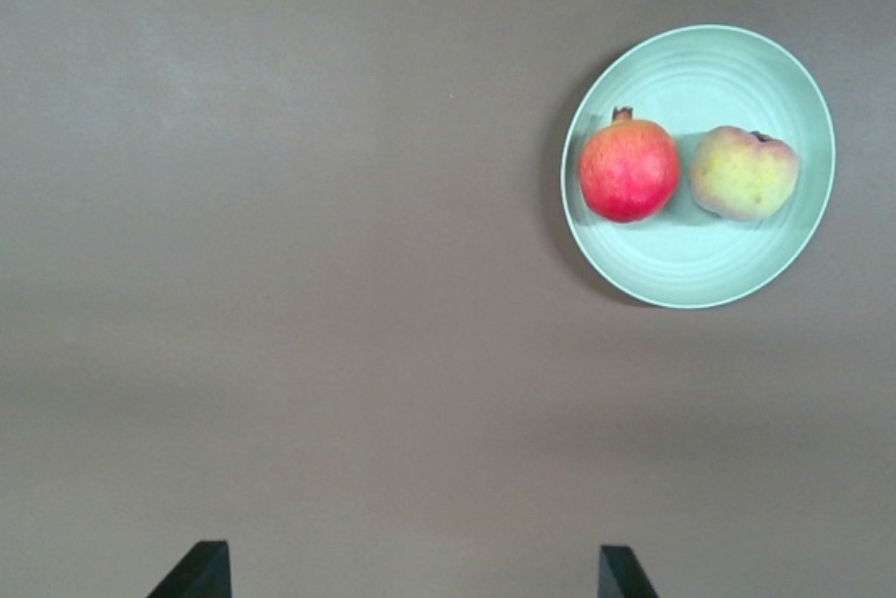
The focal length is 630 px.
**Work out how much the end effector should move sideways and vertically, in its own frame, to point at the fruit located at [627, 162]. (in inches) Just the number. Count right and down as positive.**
(+5.3, -5.8)

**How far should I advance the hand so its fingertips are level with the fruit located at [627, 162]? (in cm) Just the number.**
31.2

